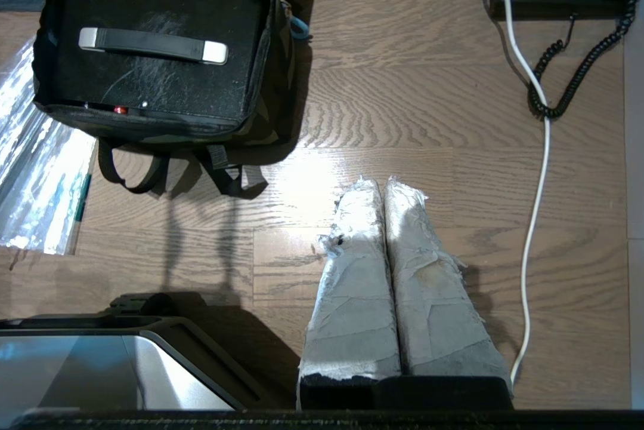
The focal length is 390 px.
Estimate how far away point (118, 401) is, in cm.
38.6
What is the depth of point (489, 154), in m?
0.63
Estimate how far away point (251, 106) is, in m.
0.48
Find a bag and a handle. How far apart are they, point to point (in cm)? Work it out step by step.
Bag: at (164, 72), depth ~ 50.2 cm
Handle: at (98, 39), depth ~ 49.7 cm
Difference in the image plane ~ 9.4 cm
Depth difference = 50.2 - 49.7 = 0.5 cm
Straight-line distance = sqrt(difference in the image plane**2 + depth difference**2) = sqrt(9.4**2 + 0.5**2) = 9.4 cm
